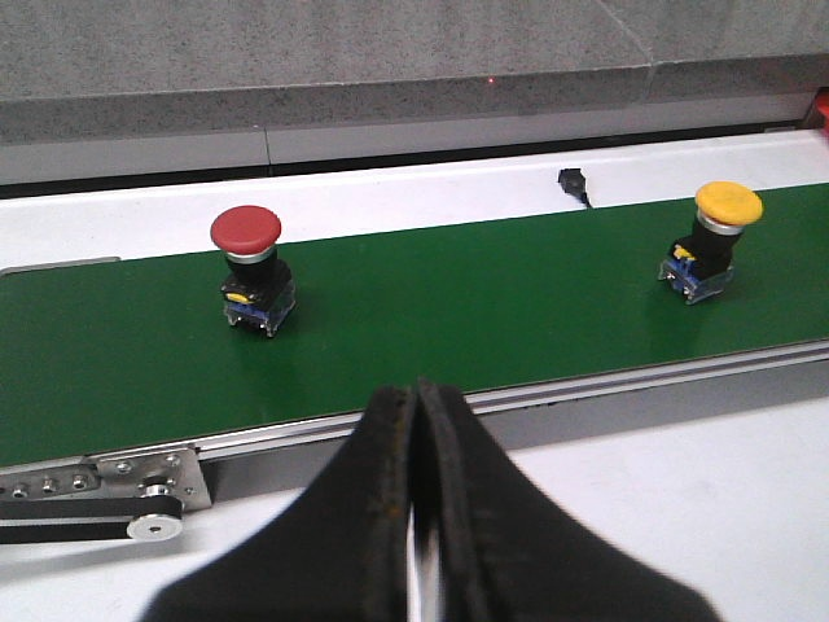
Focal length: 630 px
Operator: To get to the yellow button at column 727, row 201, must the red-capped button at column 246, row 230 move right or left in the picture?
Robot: right
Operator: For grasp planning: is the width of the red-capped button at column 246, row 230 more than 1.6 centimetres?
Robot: yep
